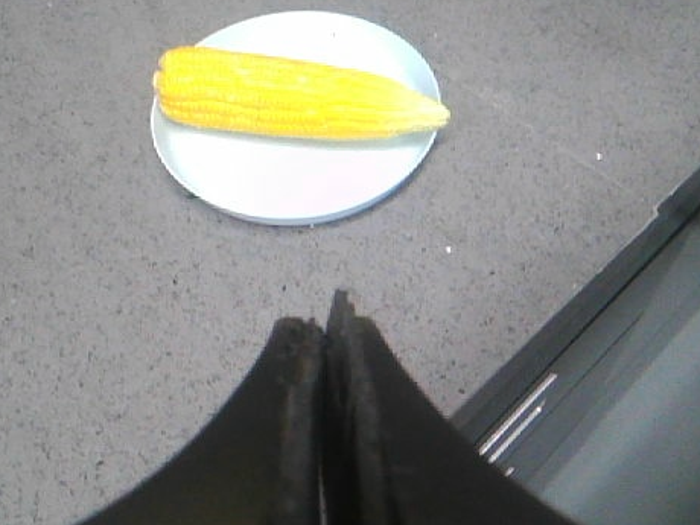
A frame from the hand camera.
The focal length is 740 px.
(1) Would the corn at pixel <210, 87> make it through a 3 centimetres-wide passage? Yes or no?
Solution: No
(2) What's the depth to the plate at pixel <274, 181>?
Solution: 0.453 metres
